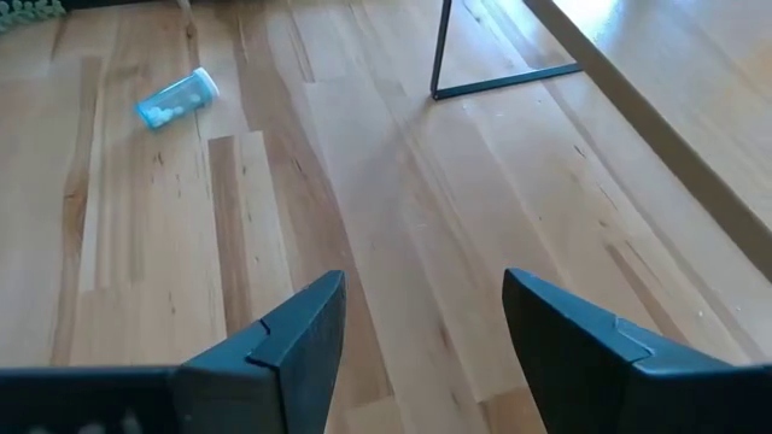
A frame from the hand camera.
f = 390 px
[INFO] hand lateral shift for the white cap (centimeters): 17.3 left
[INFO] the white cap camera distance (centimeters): 32.3
